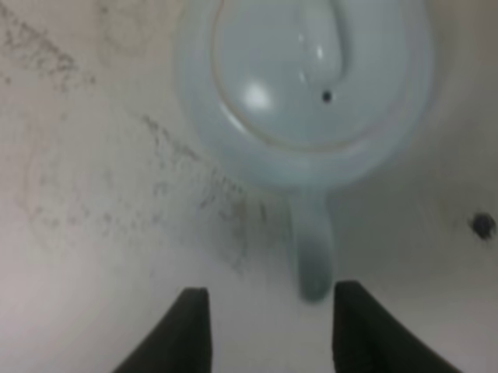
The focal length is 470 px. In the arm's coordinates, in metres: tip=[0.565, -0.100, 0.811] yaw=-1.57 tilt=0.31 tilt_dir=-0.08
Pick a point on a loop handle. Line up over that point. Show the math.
Loop handle: at (311, 260)
Going straight down, the gripper lands at: (255, 251)
Error right in the image ≈ 0.023 m
Error up in the image ≈ -0.003 m
Image right, in the arm's axes = (cos(yaw), sin(yaw)) = (cos(-1.57), sin(-1.57)) = (0.001, -1.000)
Image up, in the arm's axes = (-sin(yaw), cos(yaw)) = (1.000, 0.001)
Move = error right · image right + error up · image up = 0.023 · (0.001, -1.000) + (-0.003) · (1.000, 0.001) = (-0.003, -0.023) m
Target = tip + move = (0.565, -0.100) + (-0.003, -0.023) = (0.562, -0.123) m
Distance to move = √((-0.003)² + (-0.023)²) = 0.023 m
Already lined up (within 0.02 m)? 0.023 ≥ 0.02, so no
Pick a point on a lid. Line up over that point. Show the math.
Lid: at (306, 69)
Going straight down, the gripper lands at: (255, 251)
Error right in the image ≈ 0.020 m
Error up in the image ≈ 0.072 m
Image right, in the arm's axes = (cos(yaw), sin(yaw)) = (cos(-1.57), sin(-1.57)) = (0.001, -1.000)
Image up, in the arm's axes = (-sin(yaw), cos(yaw)) = (1.000, 0.001)
Move = error right · image right + error up · image up = 0.020 · (0.001, -1.000) + 0.072 · (1.000, 0.001) = (0.072, -0.020) m
Target = tip + move = (0.565, -0.100) + (0.072, -0.020) = (0.637, -0.120) m
Distance to move = √(0.072² + (-0.020)²) = 0.075 m
Already lined up (within 0.02 m)? 0.075 ≥ 0.02, so no
